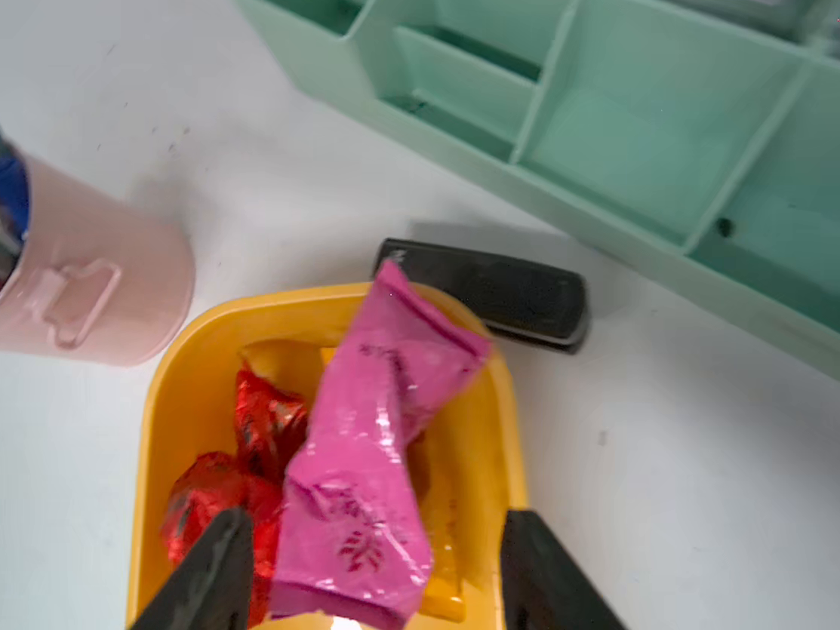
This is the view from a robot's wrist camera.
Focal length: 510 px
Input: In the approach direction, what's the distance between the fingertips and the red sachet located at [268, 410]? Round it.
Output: Looks like 12cm.
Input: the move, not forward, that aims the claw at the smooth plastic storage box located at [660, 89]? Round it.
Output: I'd say 13cm right and 5cm up.
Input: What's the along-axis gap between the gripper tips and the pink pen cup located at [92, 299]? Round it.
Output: Something like 14cm.
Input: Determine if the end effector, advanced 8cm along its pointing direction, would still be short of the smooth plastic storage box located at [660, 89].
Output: Yes
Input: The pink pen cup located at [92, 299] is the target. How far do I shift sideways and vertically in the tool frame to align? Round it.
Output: Move the gripper 13cm left and 4cm down.
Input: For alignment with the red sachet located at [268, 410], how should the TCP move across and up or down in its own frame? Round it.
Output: The gripper should go 4cm left and 8cm down.
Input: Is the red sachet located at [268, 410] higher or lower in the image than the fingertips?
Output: In the image, the red sachet located at [268, 410] appears higher than the fingertips.
